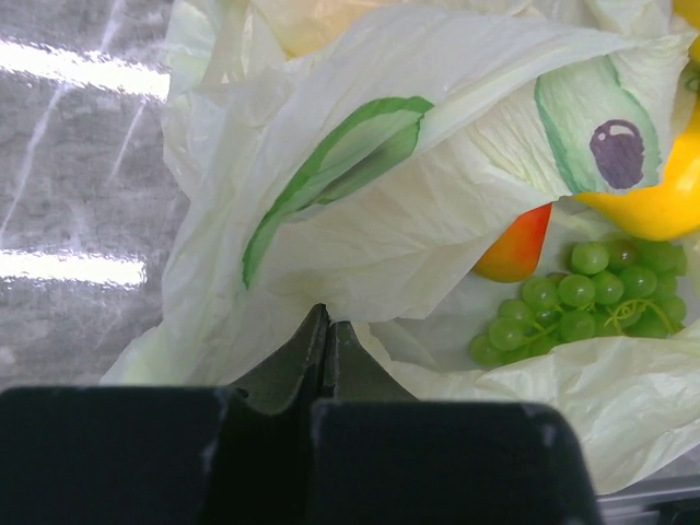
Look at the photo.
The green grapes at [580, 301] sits 23.4 cm from the camera.
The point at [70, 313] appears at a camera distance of 19.0 cm.
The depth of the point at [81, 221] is 18.3 cm.
